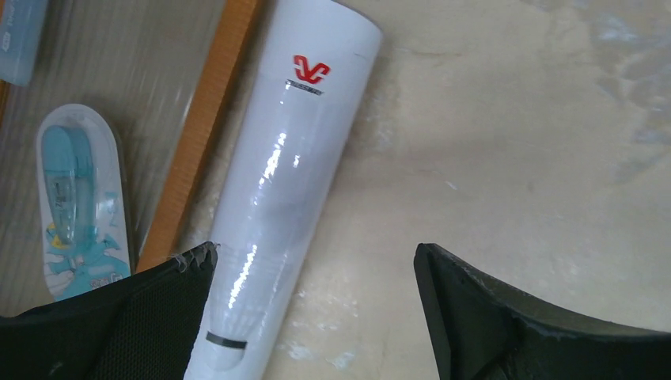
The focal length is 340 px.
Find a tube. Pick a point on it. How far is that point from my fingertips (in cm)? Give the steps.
Where the fingertips would meet: pixel (322, 251), depth ≈ 14.8 cm
Tube: pixel (324, 39), depth ≈ 17.7 cm
Ahead = object depth - fingertip depth = 17.7 - 14.8 = 2.9 cm
Right of the fingertips ≈ -0.1 cm
Down from the fingertips ≈ -10.5 cm
Distance = sqrt(ahead^2 + right^2 + down^2) = sqrt(2.9^2 + (-0.1)^2 + (-10.5)^2) = 10.9 cm
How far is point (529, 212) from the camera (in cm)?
23.5
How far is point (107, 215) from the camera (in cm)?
25.2
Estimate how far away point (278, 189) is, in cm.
19.6
